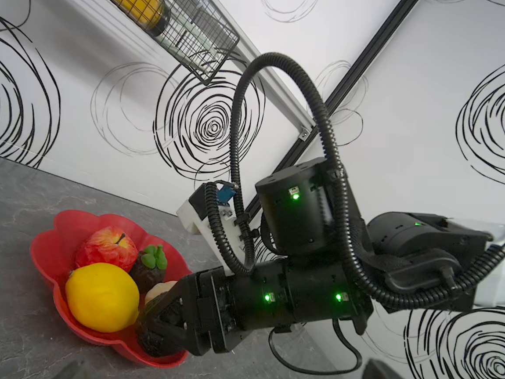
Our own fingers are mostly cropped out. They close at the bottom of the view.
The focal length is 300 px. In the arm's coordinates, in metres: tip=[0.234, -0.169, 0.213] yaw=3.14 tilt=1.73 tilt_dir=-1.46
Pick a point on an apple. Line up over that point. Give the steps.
Apple: at (109, 247)
Going straight down, the gripper lands: below the picture
Gap right in the picture ≈ -0.072 m
Gap up in the picture ≈ 0.279 m
Picture right, in the arm's axes = (cos(yaw), sin(yaw)) = (cos(3.14), sin(3.14)) = (-1.000, 0.002)
Picture up, in the arm's axes = (-sin(yaw), cos(yaw)) = (-0.002, -1.000)
Move = gap right × picture right + gap up × picture up = -0.072 × (-1.000, 0.002) + 0.279 × (-0.002, -1.000) = (0.071, -0.279) m
Goal = tip + move = (0.234, -0.169) + (0.071, -0.279) = (0.305, -0.448) m
Length of the move = √(0.071² + (-0.279)²) = 0.288 m
Lined up before moving (within 0.02 m)? 0.288 ≥ 0.02, so no
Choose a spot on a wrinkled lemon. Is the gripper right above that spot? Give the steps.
Wrinkled lemon: at (103, 294)
Going straight down, the gripper lands: below the picture
Gap right in the picture ≈ -0.045 m
Gap up in the picture ≈ 0.222 m
Picture right, in the arm's axes = (cos(yaw), sin(yaw)) = (cos(3.14), sin(3.14)) = (-1.000, 0.002)
Picture up, in the arm's axes = (-sin(yaw), cos(yaw)) = (-0.002, -1.000)
Move = gap right × picture right + gap up × picture up = -0.045 × (-1.000, 0.002) + 0.222 × (-0.002, -1.000) = (0.045, -0.222) m
Goal = tip + move = (0.234, -0.169) + (0.045, -0.222) = (0.279, -0.391) m
Length of the move = √(0.045² + (-0.222)²) = 0.227 m
Lined up (within 0.02 m)? 0.227 ≥ 0.02, so no
